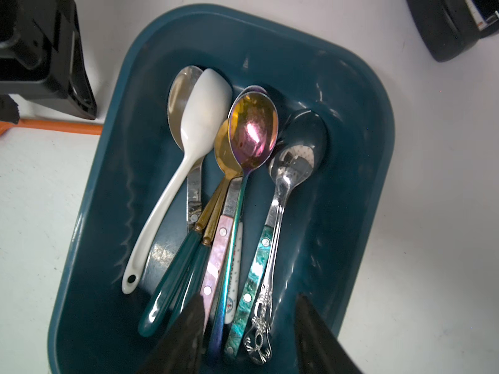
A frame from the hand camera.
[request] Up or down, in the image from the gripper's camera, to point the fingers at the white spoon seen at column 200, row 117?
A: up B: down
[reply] A: up
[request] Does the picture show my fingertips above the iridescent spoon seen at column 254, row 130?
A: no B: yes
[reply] A: no
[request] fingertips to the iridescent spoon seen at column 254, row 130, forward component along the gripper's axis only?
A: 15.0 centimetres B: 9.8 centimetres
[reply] B: 9.8 centimetres
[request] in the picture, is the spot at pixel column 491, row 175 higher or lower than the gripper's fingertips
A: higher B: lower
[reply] A: higher
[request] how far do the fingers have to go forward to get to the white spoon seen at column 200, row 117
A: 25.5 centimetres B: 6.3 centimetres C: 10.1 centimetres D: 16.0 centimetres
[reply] C: 10.1 centimetres
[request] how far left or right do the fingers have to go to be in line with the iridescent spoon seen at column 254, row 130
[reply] Right 0.7 centimetres.
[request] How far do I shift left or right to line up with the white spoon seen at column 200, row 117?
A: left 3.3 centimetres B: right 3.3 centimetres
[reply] A: left 3.3 centimetres
